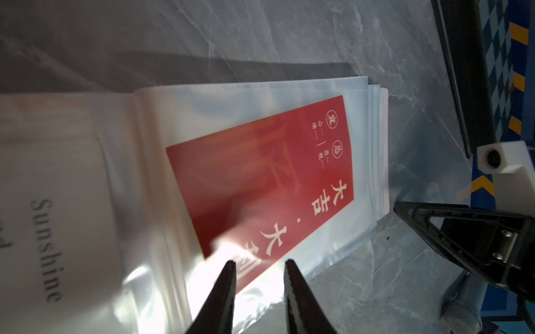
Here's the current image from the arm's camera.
To bring the jaws onto the red card at 264,176 vertically in the wrist view, the gripper should travel 2.6 cm up.
The left/right gap between the gripper fingers and the red card at 264,176 measures 0.2 cm to the right.
The forward distance from the fingertips along the gripper's axis to the red card at 264,176 is 4.4 cm.
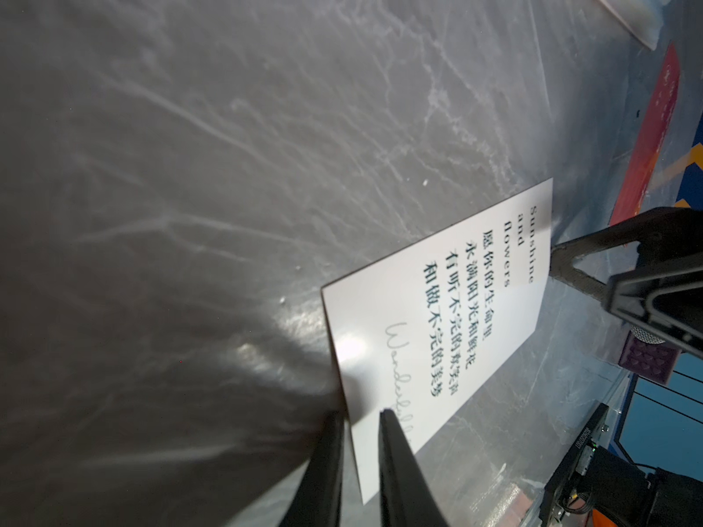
To bring the jaws onto the white black-printed paper card at 432,315 vertically in the wrist view, the gripper should travel 1.7 cm up.
The left/right gap between the gripper fingers and the white black-printed paper card at 432,315 measures 2.7 cm to the right.
The forward distance from the fingertips along the gripper's axis to the white black-printed paper card at 432,315 is 3.2 cm.
